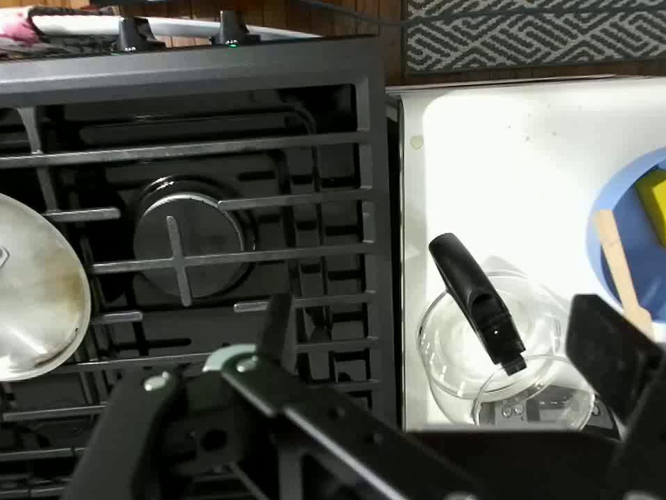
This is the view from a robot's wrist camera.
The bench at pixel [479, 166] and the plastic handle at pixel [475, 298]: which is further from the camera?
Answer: The bench, by depth.
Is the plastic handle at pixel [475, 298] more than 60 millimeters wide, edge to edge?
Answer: Nope.
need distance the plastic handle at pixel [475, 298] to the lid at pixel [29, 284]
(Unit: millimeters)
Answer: Looks like 391 millimeters.
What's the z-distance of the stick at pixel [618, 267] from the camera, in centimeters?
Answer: Roughly 45.7 centimeters from the viewpoint.
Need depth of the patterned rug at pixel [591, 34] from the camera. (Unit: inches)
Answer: Depth: 49.5 inches.
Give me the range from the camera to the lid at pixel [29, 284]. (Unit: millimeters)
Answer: 460 millimeters or so.
